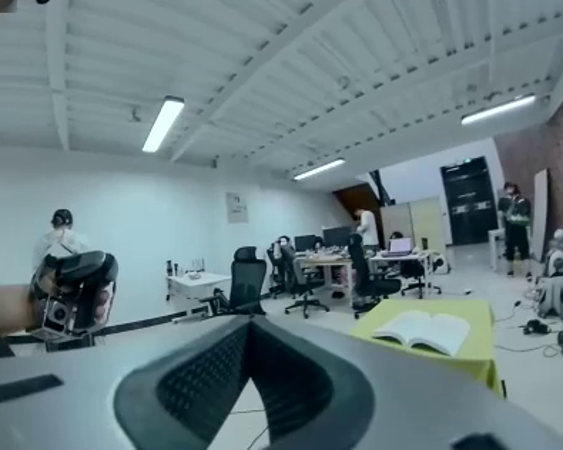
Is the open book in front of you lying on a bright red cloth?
No, the cloth is yellow-green.

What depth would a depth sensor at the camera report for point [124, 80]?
5.3 feet

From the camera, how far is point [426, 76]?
6.6 feet

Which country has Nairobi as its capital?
Kenya

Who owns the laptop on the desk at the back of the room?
I can't tell from the photo.

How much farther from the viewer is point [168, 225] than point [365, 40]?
5.2 feet

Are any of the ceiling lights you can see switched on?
Yes, the long ceiling lights are glowing.

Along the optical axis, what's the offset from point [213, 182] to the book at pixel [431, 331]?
-10.5 feet

